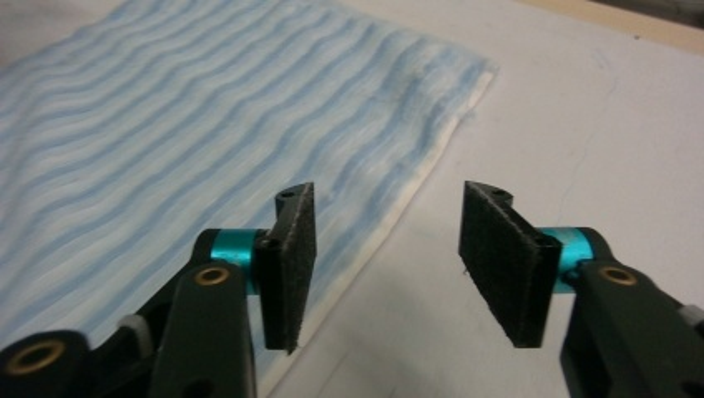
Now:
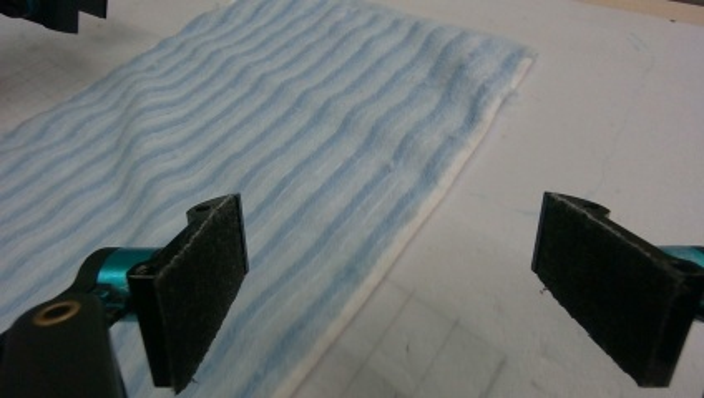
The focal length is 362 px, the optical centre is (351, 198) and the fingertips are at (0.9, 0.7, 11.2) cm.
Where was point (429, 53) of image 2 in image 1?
[383, 62]
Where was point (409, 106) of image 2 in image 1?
[356, 125]
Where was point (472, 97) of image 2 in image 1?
[426, 116]
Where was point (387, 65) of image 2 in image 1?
[336, 73]
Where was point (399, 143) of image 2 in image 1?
[341, 170]
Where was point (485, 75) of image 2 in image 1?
[441, 91]
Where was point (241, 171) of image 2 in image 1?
[156, 200]
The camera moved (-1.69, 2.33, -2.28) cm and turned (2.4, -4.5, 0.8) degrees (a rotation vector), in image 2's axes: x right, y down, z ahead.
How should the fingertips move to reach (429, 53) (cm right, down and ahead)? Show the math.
Same point in image 1: (383, 62)
Lens distortion: small
Corrected for the turn = (383, 62) rotated by (-2.4, 4.5, -0.8) degrees = (409, 77)
Disparity in y = 77 - 53 = 24 px
Pixels from centre = 77 - 198 = -121 px
Depth = (focal length · move down - pixels from centre · move ahead) / disparity = (362 · 2.33 - (-121) · (-2.28)) / 24 = (843.46 - 275.88) / 24 = 567.58 / 24 = 23.6 cm
Right of the camera = (x - centre x) · depth / focal length = (429 - 351) · 23.6 / 362 = 5.1 cm
Down from the camera = (y - centre y) · depth / focal length = (53 - 198) · 23.6 / 362 = -9.5 cm
Offset = (right, down, depth) - fingertips = (5.1, -9.5, 23.6) - (0.9, 0.7, 11.2) = (4.2, -10.2, 12.4) cm
If I closed now, would that point be between the fingertips? no
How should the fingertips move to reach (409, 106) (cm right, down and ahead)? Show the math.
Same point in image 1: (356, 125)
Lens distortion: small
Corrected for the turn = (356, 125) rotated by (-2.4, 4.5, -0.8) degrees = (383, 140)
Disparity in y = 140 - 106 = 34 px
Pixels from centre = 140 - 198 = -58 px
Depth = (focal length · move down - pixels from centre · move ahead) / disparity = (362 · 2.33 - (-58) · (-2.28)) / 34 = (843.46 - 132.24) / 34 = 711.22 / 34 = 20.9 cm
Right of the camera = (x - centre x) · depth / focal length = (409 - 351) · 20.9 / 362 = 3.3 cm
Down from the camera = (y - centre y) · depth / focal length = (106 - 198) · 20.9 / 362 = -5.3 cm
Offset = (right, down, depth) - fingertips = (3.3, -5.3, 20.9) - (0.9, 0.7, 11.2) = (2.4, -6.0, 9.7) cm
If I closed now, would that point be between the fingertips? no
